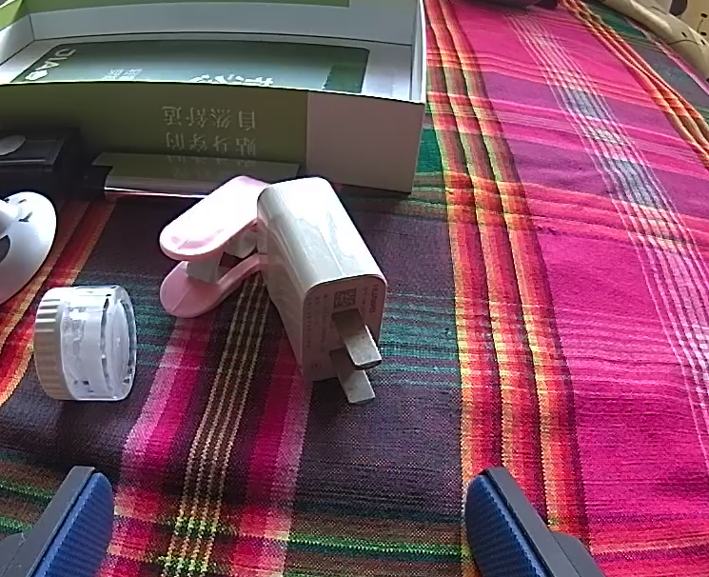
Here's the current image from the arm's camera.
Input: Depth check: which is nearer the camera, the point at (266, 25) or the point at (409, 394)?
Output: point at (409, 394)
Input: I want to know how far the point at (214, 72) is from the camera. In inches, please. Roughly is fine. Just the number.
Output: 11
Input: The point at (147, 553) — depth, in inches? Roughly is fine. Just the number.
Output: 4
